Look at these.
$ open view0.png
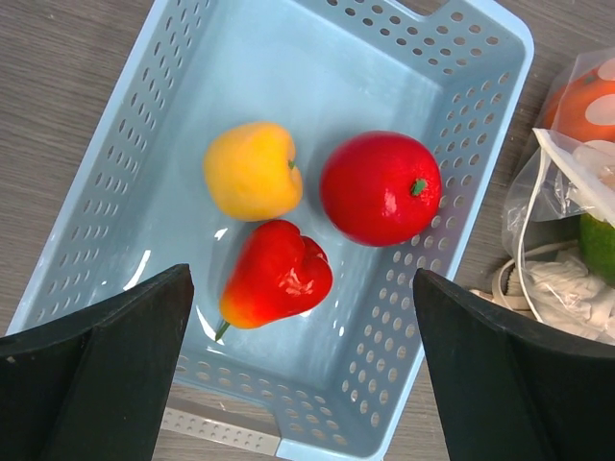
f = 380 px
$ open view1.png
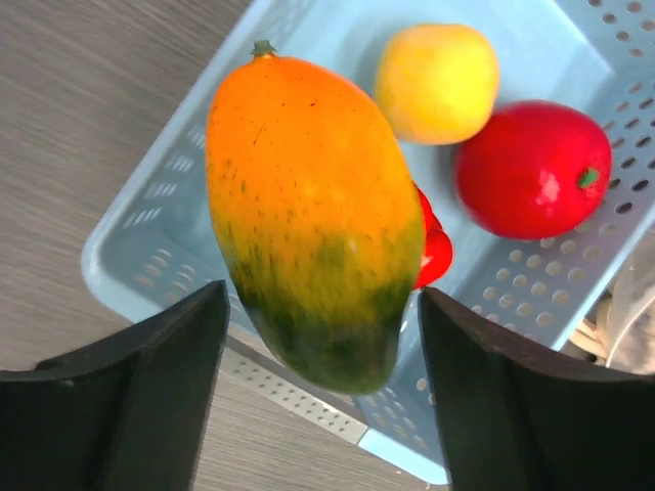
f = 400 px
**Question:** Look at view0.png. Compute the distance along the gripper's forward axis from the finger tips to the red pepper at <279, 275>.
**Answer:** 4.1 cm.

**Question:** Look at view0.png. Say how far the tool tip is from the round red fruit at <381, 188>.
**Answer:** 9.9 cm.

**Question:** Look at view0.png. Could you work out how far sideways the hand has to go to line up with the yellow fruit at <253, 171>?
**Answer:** Left 3.0 cm.

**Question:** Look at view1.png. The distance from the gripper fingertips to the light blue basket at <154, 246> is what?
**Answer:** 10.0 cm.

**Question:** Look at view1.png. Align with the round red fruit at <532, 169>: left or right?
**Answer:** Right.

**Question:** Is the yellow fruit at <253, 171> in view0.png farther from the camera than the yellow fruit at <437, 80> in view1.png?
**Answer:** Yes.

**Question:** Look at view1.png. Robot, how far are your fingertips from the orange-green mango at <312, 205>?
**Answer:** 4.9 cm.

